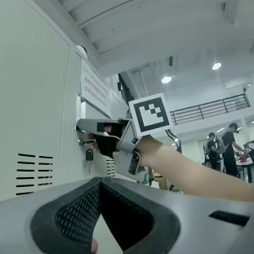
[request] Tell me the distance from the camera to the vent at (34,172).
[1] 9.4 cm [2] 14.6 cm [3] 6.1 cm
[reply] 2
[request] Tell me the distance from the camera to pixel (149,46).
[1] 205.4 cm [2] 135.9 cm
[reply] 2
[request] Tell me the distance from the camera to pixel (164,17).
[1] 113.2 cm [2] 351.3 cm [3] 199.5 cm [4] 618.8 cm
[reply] 1
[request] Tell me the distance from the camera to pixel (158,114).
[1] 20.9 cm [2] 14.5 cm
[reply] 1
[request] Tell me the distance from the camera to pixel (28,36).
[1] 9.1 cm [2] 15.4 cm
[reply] 2
